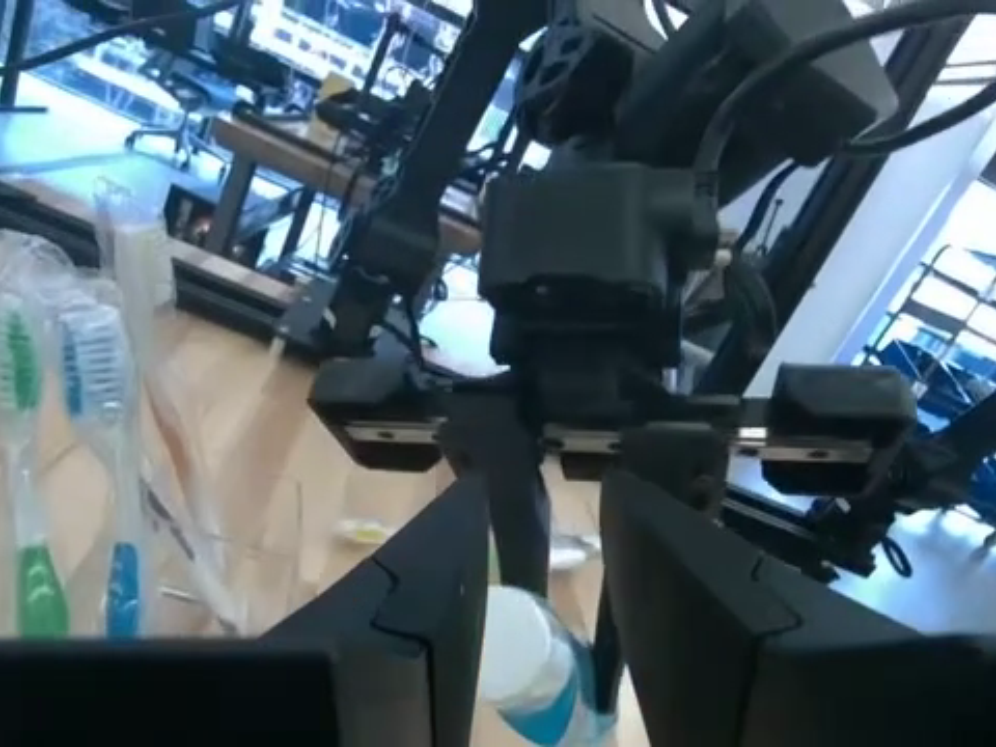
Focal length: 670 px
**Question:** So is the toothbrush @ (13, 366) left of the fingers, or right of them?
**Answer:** Left

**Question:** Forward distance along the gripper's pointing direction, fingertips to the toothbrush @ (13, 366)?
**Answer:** Approx. 0.059 meters

